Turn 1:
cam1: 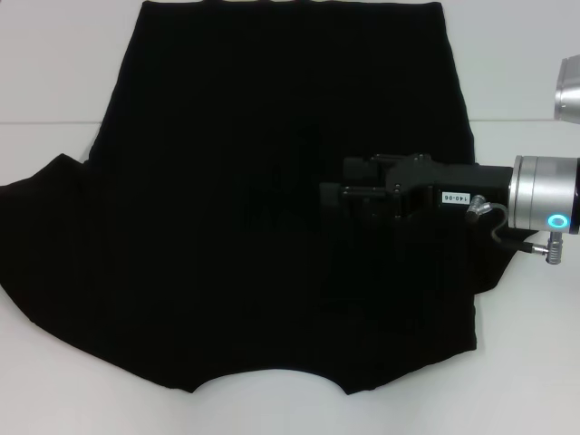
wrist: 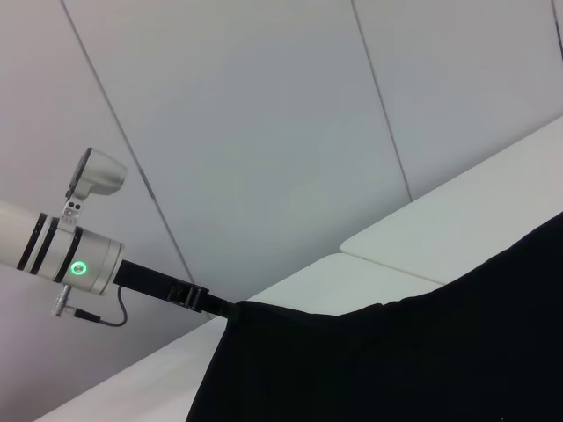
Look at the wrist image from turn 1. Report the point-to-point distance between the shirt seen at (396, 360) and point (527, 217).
11.7 in

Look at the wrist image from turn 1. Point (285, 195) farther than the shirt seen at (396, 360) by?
12.9 in

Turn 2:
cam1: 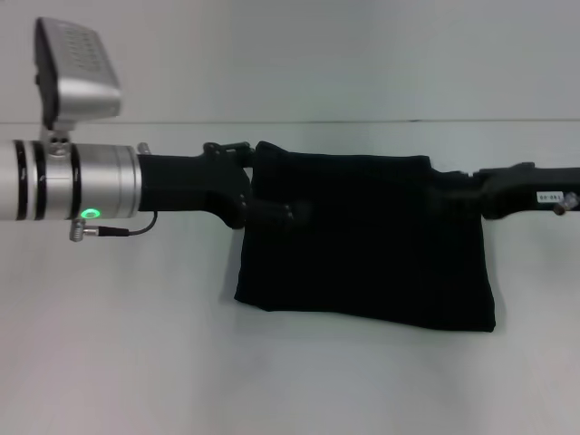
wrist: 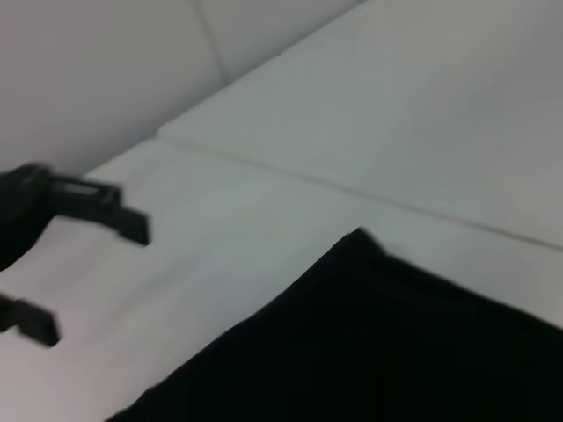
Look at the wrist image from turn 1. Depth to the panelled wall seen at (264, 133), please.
31.2 in

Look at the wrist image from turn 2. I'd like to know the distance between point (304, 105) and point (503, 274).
16.8 in

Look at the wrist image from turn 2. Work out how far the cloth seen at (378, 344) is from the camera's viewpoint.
14.3 in

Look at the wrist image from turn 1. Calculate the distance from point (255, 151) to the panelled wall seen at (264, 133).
1.2 in

